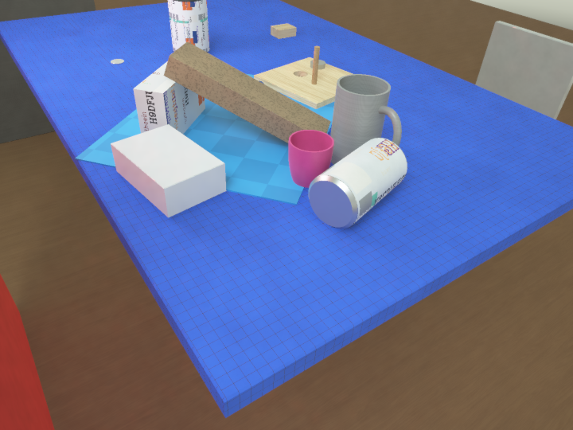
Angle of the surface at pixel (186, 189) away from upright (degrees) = 0
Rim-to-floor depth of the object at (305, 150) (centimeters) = 5
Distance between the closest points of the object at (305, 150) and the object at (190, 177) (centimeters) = 8
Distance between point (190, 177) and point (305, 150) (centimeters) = 16
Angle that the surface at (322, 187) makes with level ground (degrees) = 90
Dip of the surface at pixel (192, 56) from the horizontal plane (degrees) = 23
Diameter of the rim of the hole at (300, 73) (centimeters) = 3
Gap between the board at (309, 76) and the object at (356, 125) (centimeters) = 12
